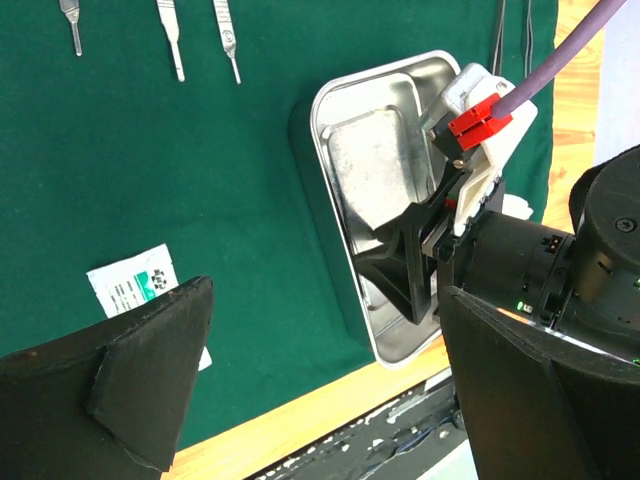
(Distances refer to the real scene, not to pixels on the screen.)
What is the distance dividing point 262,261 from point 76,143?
0.139 meters

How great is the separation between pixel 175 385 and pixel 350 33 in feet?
0.950

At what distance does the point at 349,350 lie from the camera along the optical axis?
0.356 m

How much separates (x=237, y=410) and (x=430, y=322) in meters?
0.193

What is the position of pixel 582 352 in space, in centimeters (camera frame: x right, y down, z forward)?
(5.6, 2.4, 8.4)

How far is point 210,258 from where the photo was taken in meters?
0.269

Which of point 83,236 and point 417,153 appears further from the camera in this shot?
point 417,153

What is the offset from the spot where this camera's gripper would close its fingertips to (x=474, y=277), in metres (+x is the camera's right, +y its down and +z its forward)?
(0.088, 0.002, 0.081)

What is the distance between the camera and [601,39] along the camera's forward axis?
55.4 centimetres

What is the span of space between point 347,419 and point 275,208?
0.721ft

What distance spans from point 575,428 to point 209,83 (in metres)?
0.258

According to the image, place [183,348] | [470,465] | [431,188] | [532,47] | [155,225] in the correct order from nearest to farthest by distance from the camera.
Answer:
[183,348]
[155,225]
[431,188]
[532,47]
[470,465]

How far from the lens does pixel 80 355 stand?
2.93 inches

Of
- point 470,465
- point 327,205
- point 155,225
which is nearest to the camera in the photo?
point 155,225

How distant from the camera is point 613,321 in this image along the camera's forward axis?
17.9 centimetres

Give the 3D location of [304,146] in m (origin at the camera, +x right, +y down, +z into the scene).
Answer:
(-0.015, -0.068, 0.274)

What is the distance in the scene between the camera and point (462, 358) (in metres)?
0.123

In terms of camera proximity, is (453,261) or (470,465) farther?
(470,465)

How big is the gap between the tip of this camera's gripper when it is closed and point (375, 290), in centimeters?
22.3

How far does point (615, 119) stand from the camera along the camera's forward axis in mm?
615

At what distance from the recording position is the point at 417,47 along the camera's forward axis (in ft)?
1.147

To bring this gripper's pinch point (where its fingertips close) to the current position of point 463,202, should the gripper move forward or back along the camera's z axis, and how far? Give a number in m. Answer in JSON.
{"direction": "forward", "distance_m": 0.057}

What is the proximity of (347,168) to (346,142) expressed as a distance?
0.021 m

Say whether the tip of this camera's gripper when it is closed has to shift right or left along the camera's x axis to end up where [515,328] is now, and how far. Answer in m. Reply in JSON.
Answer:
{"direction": "right", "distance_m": 0.049}

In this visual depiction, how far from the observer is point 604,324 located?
189 millimetres

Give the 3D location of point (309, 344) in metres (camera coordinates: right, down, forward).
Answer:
(-0.014, 0.085, 0.329)
